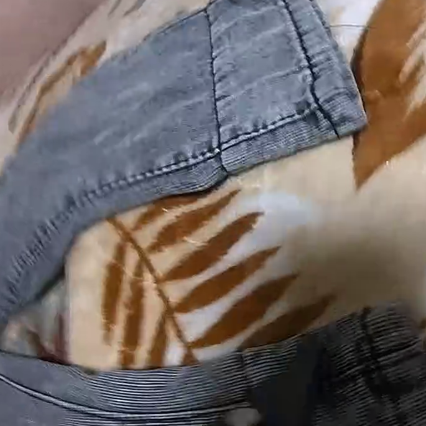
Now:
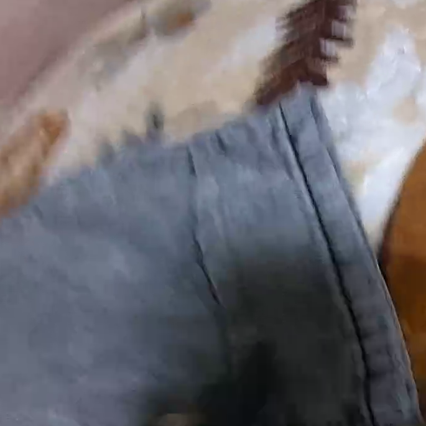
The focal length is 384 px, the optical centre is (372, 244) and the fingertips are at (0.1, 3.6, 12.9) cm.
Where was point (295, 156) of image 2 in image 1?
out of view
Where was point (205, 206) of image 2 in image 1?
[217, 36]
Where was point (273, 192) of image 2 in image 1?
[263, 15]
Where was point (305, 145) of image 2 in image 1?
out of view
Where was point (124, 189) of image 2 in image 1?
[159, 46]
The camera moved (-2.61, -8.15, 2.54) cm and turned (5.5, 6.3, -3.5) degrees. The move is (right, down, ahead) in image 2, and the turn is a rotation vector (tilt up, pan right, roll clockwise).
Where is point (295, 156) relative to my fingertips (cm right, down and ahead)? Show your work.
Same point in image 1: out of view, so can't triangulate
Depth by eye ≈ 16.3 cm
Right of the camera ≈ -3.4 cm
Down from the camera ≈ -3.9 cm
From the fingertips = (right, down, depth) - fingertips = (-3.4, -3.9, 16.3) - (0.1, 3.6, 12.9) = (-3.5, -7.5, 3.4) cm
Between the fingers? no
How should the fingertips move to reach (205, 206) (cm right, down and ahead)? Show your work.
Same point in image 1: (217, 36)
Lens distortion: too large to triangulate
Depth by eye ≈ 15.5 cm
Right of the camera ≈ -7.3 cm
Down from the camera ≈ -1.6 cm
From the fingertips = (right, down, depth) - fingertips = (-7.3, -1.6, 15.5) - (0.1, 3.6, 12.9) = (-7.4, -5.2, 2.6) cm
Between the fingers? no
